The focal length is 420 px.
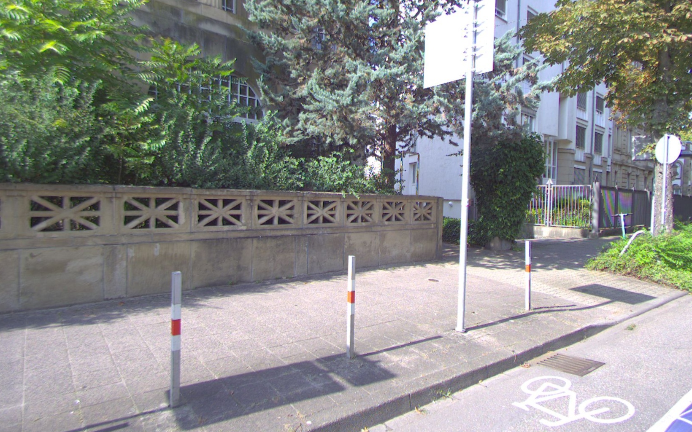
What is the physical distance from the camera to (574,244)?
1298 centimetres

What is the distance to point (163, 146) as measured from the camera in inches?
226

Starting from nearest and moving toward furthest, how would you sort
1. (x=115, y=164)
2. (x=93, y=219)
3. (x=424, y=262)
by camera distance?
(x=93, y=219) → (x=115, y=164) → (x=424, y=262)

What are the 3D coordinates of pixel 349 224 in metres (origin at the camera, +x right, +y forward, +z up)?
(0.07, 7.76, -0.16)

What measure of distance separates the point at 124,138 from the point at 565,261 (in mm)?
9272

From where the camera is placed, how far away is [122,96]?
5.66 meters

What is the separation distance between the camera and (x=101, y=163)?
5743 millimetres

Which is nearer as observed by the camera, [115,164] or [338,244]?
[115,164]

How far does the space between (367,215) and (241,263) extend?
2.74 meters

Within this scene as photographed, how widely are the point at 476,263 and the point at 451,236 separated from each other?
425 centimetres

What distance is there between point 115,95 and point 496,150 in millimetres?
8591

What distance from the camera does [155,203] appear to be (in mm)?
5567

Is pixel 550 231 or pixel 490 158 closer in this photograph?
pixel 490 158

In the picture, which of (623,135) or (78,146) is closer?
(78,146)

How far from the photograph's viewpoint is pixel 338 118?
7.03m

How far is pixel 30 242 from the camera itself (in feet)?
15.4

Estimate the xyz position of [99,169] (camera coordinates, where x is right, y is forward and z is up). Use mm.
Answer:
(-3257, 5601, 594)

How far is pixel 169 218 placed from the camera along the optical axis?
569cm

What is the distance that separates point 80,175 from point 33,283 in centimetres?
147

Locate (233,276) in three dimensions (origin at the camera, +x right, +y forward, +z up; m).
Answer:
(-1.65, 6.21, -0.86)

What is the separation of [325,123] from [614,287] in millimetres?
5958

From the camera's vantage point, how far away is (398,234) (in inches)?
338

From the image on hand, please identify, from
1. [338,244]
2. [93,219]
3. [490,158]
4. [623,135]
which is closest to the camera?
[93,219]
